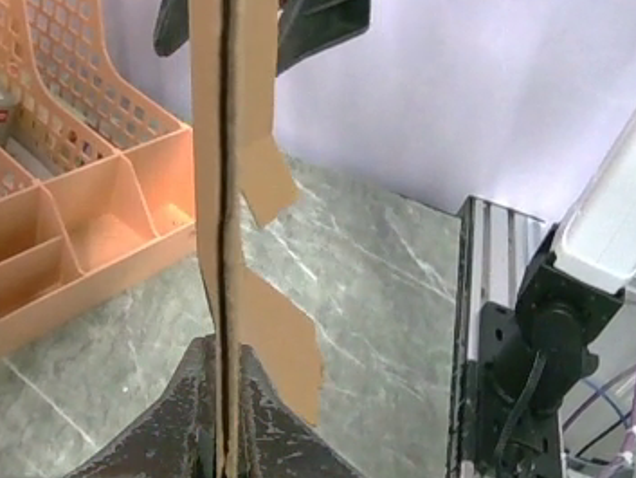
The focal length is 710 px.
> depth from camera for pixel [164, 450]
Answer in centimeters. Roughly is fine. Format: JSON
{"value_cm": 9}
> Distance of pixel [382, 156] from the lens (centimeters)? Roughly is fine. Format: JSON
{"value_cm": 86}
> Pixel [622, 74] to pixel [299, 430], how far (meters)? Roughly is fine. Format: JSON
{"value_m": 0.75}
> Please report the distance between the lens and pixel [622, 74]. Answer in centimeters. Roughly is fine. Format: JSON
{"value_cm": 76}
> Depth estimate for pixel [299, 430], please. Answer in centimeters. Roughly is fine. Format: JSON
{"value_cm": 10}
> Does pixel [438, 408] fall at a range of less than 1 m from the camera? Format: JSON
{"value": true}
